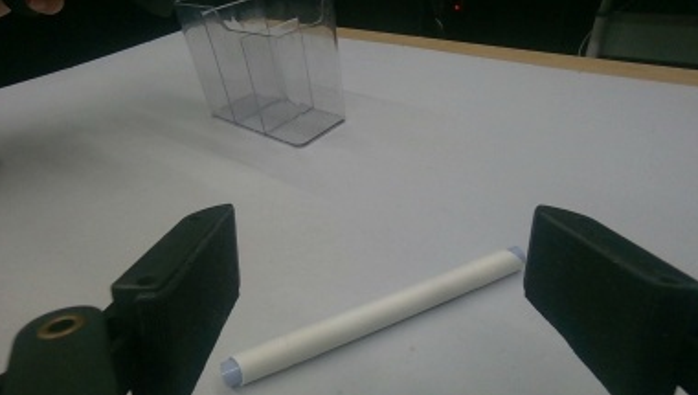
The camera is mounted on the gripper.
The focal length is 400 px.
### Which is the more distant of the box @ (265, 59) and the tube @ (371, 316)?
I'd go with the box.

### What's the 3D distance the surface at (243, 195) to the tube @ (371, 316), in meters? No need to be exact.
Looks like 0.14 m.

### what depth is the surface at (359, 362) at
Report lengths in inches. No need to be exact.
That's 6 in.

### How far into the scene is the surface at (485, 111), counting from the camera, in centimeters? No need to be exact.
Maybe 34 cm.

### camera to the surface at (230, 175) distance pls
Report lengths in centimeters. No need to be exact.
29 cm or so.

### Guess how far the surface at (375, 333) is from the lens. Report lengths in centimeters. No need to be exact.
Its depth is about 18 cm.

